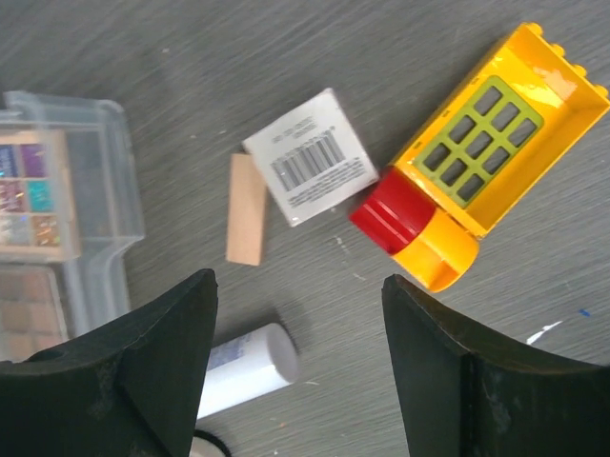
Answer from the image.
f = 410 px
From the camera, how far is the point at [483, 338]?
0.085 meters
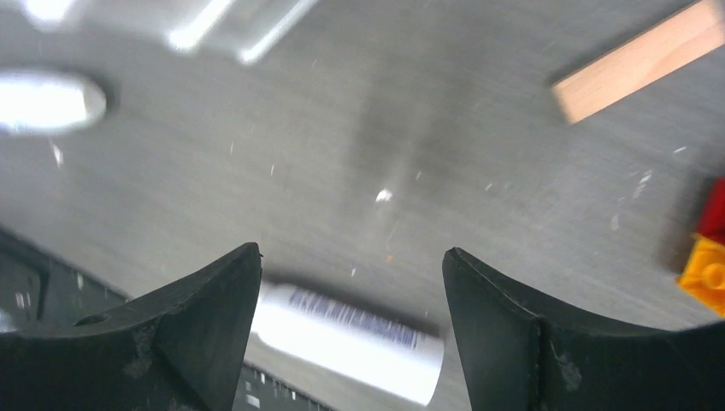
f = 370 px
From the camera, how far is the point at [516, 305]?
0.085 meters
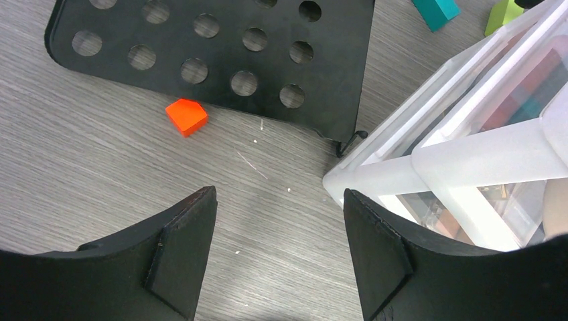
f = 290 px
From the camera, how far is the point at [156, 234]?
0.085 meters
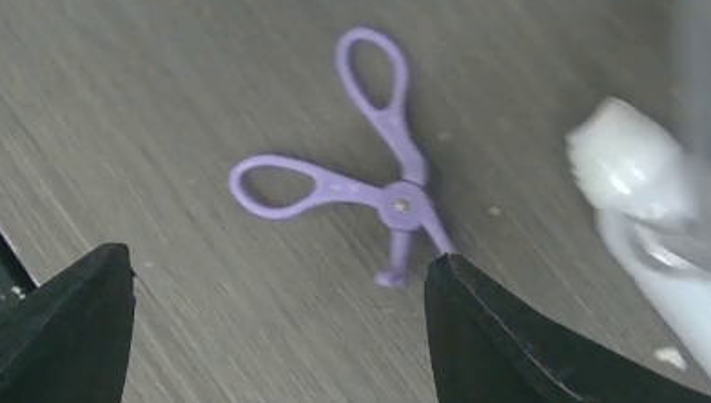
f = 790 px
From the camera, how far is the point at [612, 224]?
0.271 meters
